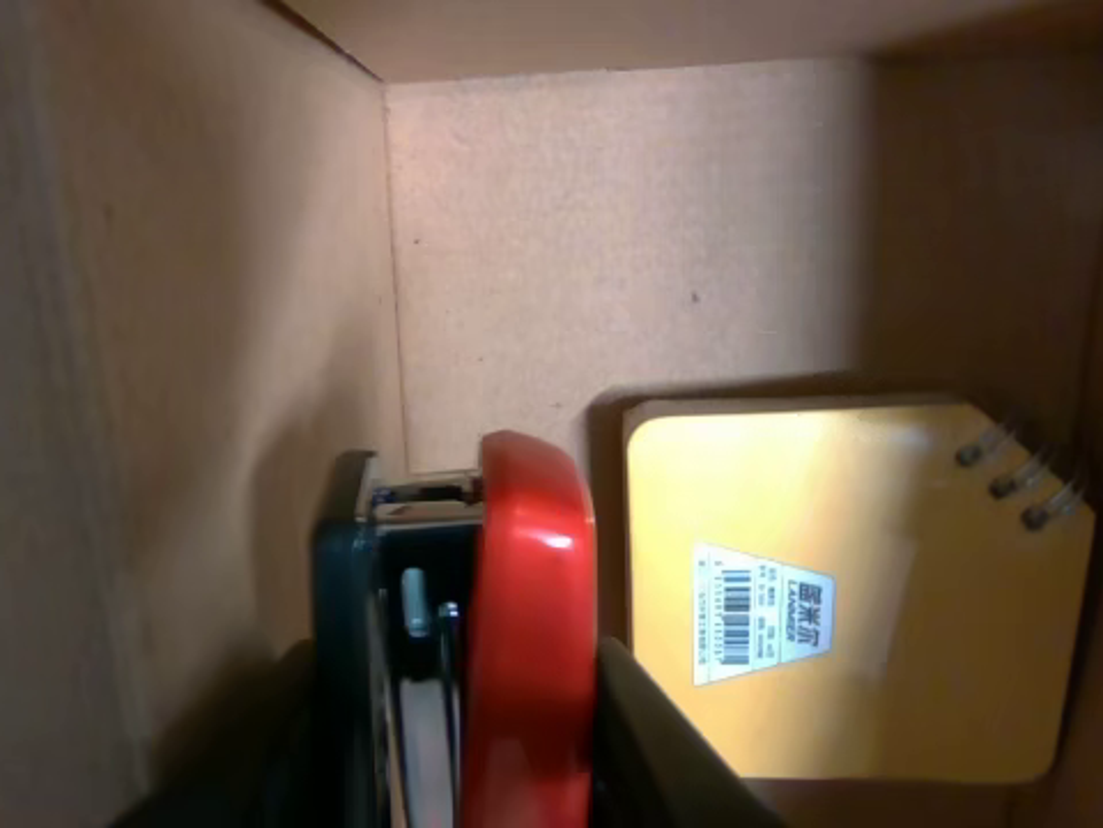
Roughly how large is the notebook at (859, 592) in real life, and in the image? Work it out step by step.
Actual size ≈ 8.0 cm
Edge pixels: (633, 592), (1081, 592)
Size in pixels = 1081 - 633 = 448 px
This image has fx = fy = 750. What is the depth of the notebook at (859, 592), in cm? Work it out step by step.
Distance = focal length · actual size / size in pixels = 750 · 8.0 / 448 = 13.4 cm
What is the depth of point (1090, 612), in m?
0.137
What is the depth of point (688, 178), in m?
0.140
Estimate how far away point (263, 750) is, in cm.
6.6
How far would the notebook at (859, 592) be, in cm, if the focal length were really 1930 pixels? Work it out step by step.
Distance = focal length · actual size / size in pixels = 1930 · 8.0 / 448 = 34.5 cm
